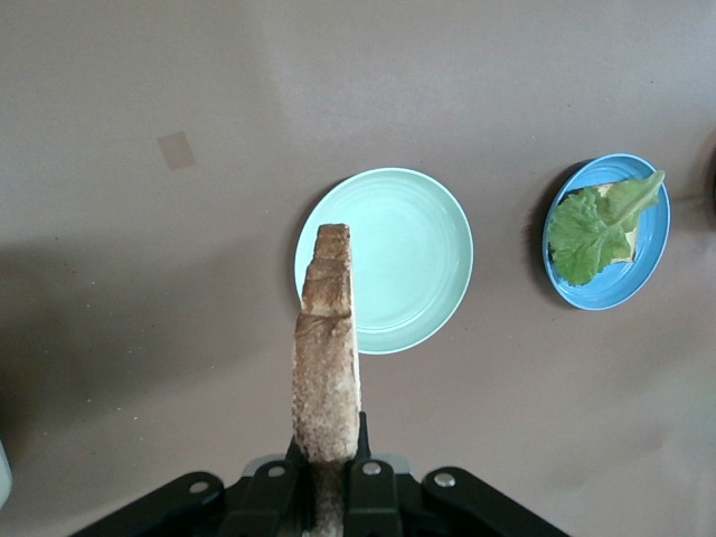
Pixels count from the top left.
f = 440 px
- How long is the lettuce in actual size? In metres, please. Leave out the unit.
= 0.165
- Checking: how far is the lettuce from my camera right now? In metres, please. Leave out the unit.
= 0.505
